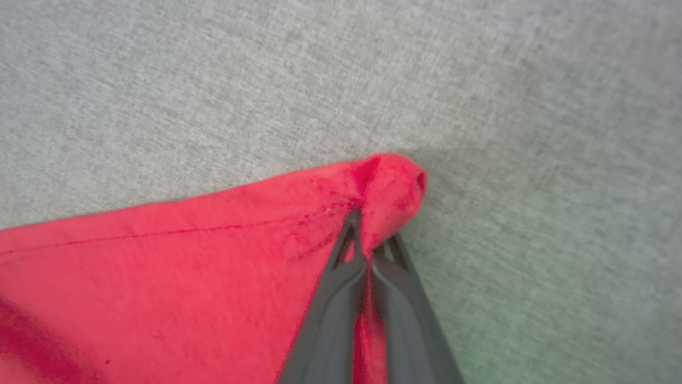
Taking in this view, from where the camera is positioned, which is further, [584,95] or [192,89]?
[192,89]

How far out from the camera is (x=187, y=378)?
11.4cm

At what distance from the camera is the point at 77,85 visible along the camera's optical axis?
0.12 meters

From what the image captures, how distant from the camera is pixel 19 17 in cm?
12.8

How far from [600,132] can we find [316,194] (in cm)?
8.1

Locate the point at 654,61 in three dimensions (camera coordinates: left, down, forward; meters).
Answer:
(-0.084, -0.035, 0.081)

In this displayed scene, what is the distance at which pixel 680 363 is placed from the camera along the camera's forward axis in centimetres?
8.1

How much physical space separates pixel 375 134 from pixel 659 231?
8.3cm

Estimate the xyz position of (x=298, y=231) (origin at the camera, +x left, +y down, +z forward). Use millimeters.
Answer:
(13, 12, 103)

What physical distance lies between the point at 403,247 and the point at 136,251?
3.69 inches

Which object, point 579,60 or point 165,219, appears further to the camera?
point 165,219

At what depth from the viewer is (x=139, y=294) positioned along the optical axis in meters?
0.12

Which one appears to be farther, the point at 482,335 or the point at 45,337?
the point at 45,337

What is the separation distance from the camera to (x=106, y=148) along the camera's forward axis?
4.74 inches

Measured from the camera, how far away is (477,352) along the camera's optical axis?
0.09 meters

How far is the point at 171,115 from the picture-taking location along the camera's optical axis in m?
0.11

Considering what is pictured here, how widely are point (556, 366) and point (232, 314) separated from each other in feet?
0.33

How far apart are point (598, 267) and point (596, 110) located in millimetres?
43

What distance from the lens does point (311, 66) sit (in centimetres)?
10.1

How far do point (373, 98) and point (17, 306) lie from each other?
6.32 inches

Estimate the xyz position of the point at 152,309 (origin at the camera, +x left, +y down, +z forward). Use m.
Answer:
(0.065, 0.041, 0.116)
